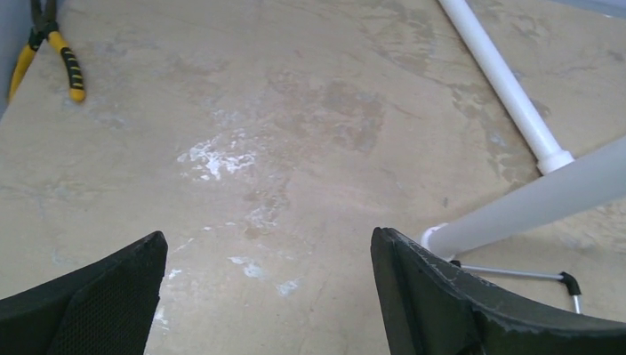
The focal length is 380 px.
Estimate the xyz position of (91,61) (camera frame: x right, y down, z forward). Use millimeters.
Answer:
(-246, -128, 408)

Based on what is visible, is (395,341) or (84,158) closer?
(395,341)

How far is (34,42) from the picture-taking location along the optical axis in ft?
1.314

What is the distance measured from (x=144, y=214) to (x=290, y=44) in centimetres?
25.4

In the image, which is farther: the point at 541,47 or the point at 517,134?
the point at 541,47

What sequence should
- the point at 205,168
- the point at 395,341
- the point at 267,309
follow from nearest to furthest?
1. the point at 395,341
2. the point at 267,309
3. the point at 205,168

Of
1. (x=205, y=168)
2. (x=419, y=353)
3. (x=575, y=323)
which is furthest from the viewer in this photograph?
(x=205, y=168)

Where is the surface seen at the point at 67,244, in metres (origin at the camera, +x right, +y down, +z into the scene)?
(-0.231, 0.063, 0.346)

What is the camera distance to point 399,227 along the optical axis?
40.1 cm

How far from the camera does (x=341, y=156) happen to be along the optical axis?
1.368 feet

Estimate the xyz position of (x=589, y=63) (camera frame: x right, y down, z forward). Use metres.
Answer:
(0.364, -0.150, 0.514)

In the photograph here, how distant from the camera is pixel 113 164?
376mm

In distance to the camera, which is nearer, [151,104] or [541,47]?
[151,104]

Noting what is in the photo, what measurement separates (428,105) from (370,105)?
7.1 cm

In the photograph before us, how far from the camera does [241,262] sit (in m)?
0.366

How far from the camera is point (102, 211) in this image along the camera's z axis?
1.182 ft

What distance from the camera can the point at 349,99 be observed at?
44.2 cm

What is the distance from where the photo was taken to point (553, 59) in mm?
507

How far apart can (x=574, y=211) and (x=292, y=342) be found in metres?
0.251

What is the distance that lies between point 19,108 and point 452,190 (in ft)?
1.533

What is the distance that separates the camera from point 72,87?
383mm

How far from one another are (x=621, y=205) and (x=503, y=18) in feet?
0.895

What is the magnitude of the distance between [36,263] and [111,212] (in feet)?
0.256
